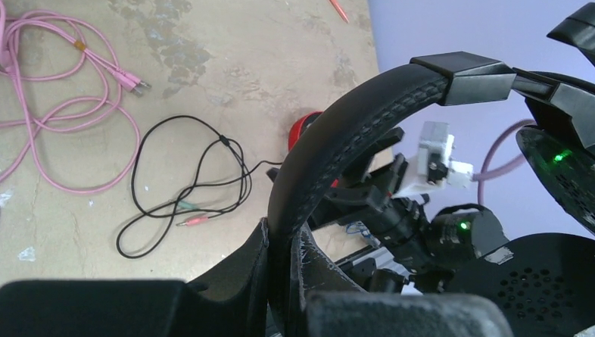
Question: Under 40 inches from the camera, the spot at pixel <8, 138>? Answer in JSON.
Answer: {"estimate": true}

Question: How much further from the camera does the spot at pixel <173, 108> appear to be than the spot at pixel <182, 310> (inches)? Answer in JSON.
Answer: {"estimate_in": 18.8}

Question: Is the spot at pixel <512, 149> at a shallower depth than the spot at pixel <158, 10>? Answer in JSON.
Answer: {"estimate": false}

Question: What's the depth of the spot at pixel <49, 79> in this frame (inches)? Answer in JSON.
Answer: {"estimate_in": 16.2}

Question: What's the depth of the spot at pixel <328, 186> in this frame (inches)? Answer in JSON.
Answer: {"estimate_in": 4.3}

